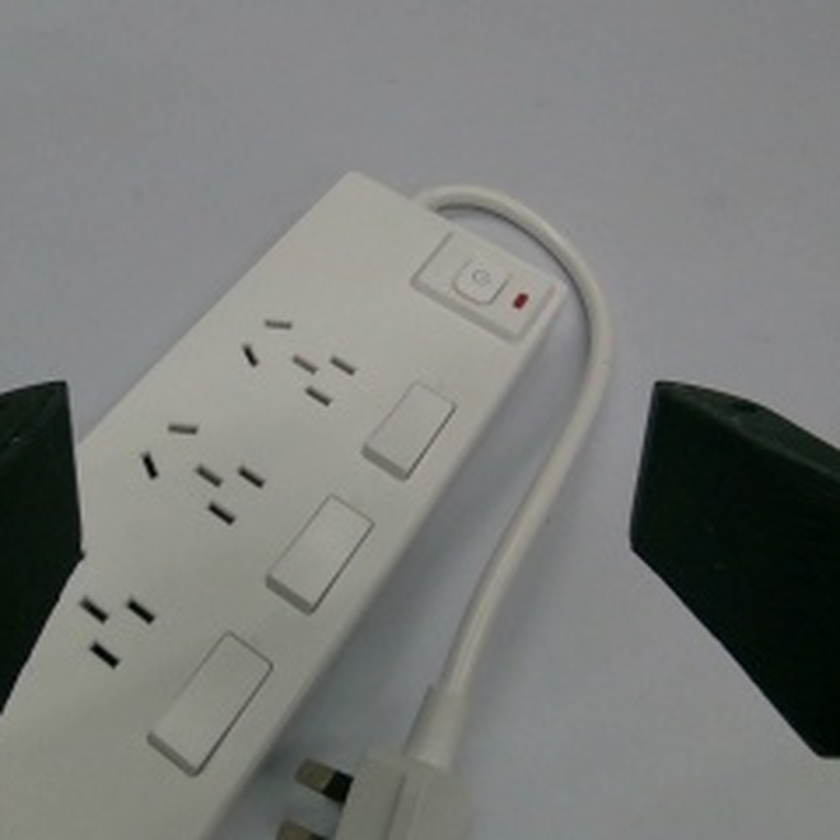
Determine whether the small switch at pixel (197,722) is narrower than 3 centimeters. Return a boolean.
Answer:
true
